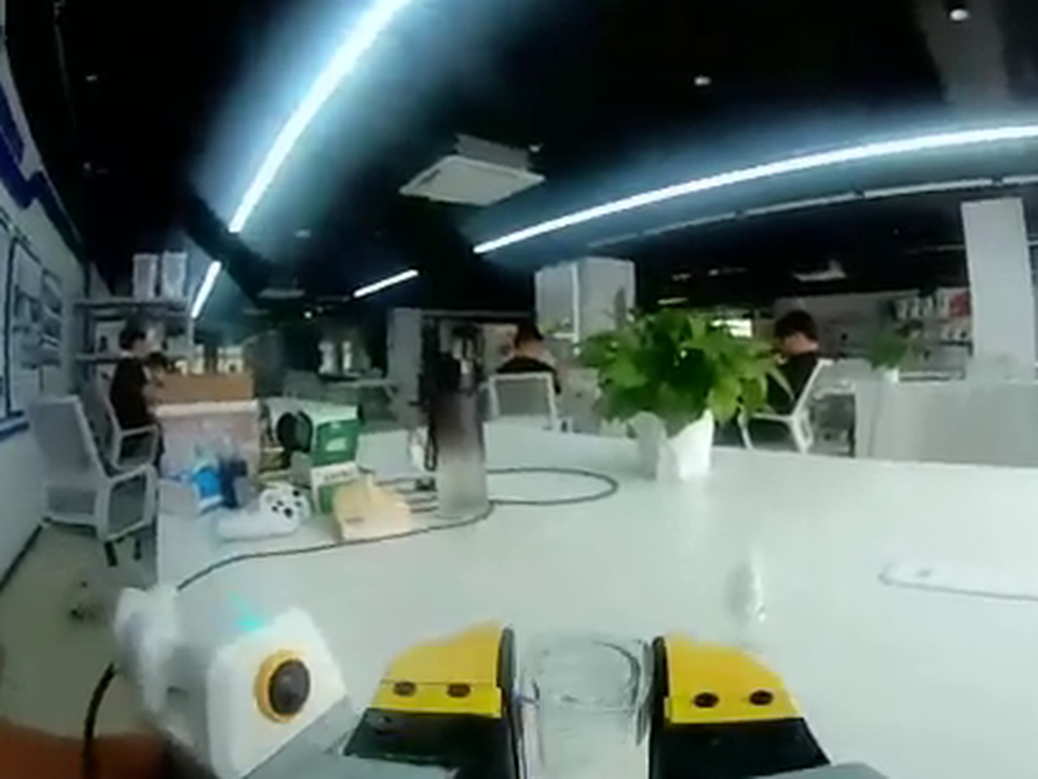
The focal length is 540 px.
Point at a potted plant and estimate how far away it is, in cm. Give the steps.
Location: (670, 375)
Edges: (626, 421), (735, 337)
Apparent span = √((735 − 626)² + (421 − 337)²) = 138 px
Physical span ≈ 24.2 cm
Distance from the camera = focal length × physical span / apparent span = 540 × 24.2 / 138 = 94.7 cm
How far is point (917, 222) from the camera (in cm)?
463.0
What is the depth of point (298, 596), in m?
0.455
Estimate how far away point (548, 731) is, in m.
0.087
